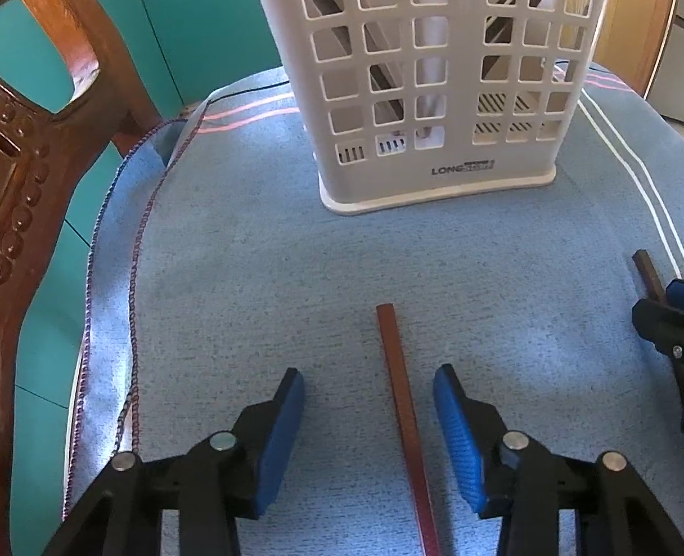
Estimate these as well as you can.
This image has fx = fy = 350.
Comparing point (x=309, y=40) and the blue cloth at (x=247, y=277), the more distant object is the blue cloth at (x=247, y=277).
The vector from the reddish-brown chopstick at (x=410, y=435) to the white lattice utensil basket at (x=427, y=97) has a length of 130 millimeters.
Comparing point (x=152, y=406) and point (x=278, y=235), the smaller distance from the camera belongs to point (x=152, y=406).
The reddish-brown chopstick at (x=410, y=435) has a depth from the camera of 112 millimeters.
